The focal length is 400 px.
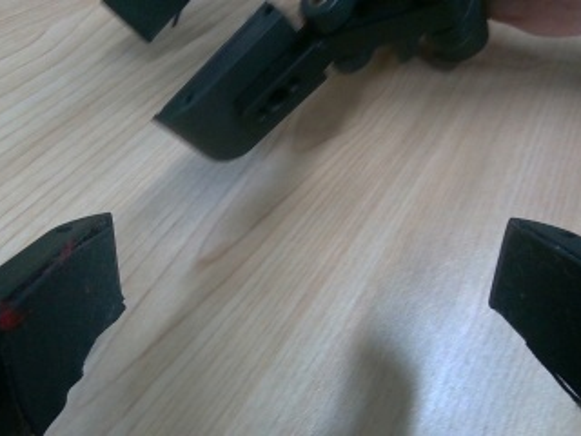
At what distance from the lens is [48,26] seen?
0.578ft

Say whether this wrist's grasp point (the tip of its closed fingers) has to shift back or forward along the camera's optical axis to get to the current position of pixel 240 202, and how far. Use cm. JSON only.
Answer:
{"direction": "forward", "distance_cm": 2.5}

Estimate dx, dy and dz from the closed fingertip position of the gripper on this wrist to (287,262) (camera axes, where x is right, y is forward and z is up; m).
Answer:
(-0.004, 0.015, -0.007)

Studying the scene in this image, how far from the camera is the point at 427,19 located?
8.1 centimetres

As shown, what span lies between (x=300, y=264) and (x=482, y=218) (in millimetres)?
72

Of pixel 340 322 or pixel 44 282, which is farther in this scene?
pixel 340 322

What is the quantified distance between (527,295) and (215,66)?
8.4 cm

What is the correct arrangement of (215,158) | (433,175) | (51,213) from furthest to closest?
1. (433,175)
2. (51,213)
3. (215,158)

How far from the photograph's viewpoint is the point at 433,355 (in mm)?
119

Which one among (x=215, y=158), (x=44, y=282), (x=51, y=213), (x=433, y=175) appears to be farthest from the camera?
(x=433, y=175)

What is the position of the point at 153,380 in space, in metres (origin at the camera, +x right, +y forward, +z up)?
(-0.037, 0.105, -0.044)

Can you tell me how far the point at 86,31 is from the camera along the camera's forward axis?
17.8 centimetres

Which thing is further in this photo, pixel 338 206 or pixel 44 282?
pixel 338 206

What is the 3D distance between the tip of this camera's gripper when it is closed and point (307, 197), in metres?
0.034

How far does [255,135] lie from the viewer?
10.5 cm

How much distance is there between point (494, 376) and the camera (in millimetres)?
118

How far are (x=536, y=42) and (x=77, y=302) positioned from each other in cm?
25.2

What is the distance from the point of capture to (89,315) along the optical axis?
7.3 centimetres

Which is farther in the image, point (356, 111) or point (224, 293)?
point (356, 111)

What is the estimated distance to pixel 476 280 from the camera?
135mm

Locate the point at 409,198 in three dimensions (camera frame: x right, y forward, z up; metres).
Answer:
(0.044, 0.150, 0.007)

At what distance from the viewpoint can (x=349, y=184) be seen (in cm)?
14.9

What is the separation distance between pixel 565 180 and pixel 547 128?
0.030 m

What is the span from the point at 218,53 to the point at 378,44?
37 mm

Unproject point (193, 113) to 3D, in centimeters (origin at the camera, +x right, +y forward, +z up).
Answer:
(-2.3, 9.2, 2.5)

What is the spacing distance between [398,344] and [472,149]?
0.093 m

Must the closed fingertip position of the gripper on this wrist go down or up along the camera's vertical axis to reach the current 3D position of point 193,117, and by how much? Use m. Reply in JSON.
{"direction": "up", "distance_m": 0.032}
